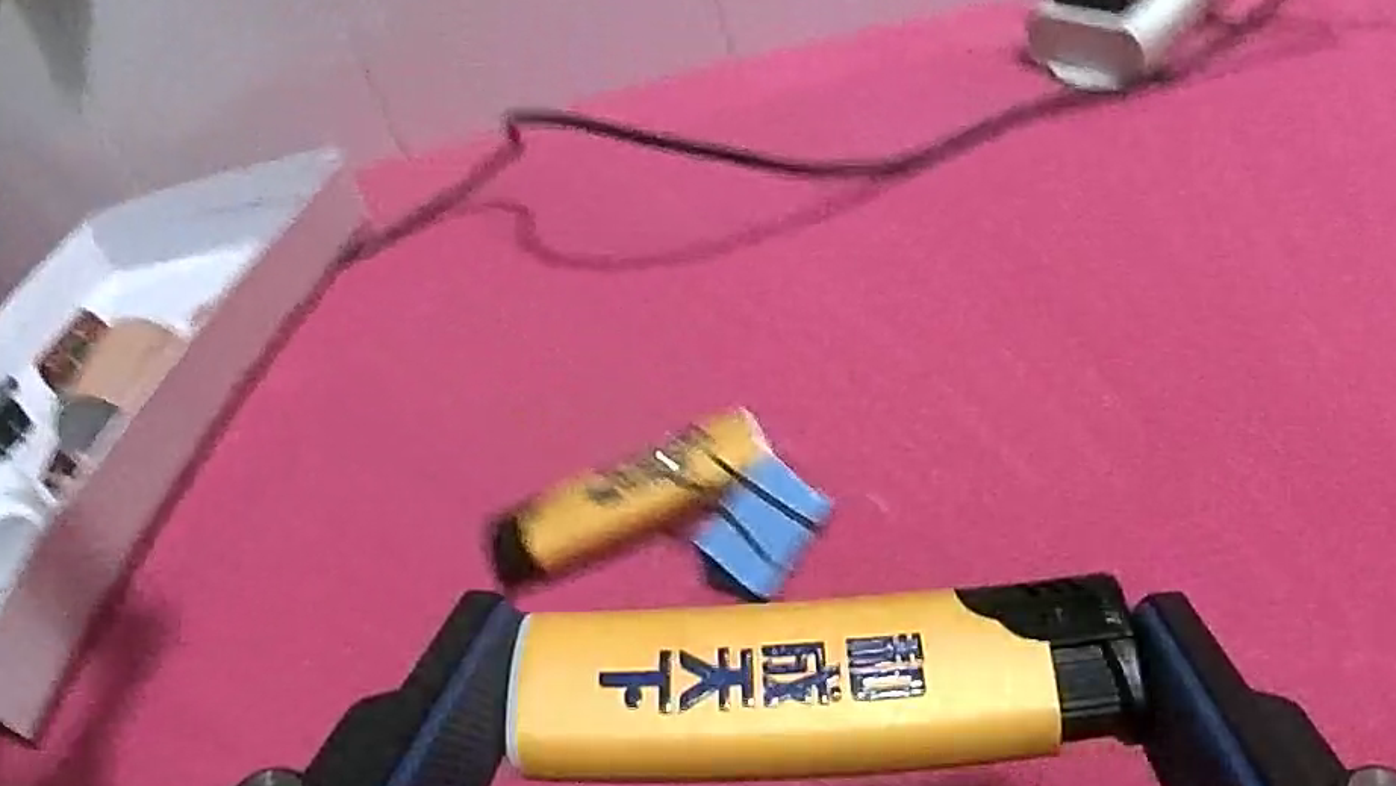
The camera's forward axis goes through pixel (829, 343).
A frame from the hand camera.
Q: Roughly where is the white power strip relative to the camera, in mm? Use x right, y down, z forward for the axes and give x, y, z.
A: (120, -129, 349)
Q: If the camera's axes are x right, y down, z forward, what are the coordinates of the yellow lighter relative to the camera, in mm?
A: (-4, 39, 104)
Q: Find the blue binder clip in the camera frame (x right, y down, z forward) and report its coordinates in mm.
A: (-14, 41, 218)
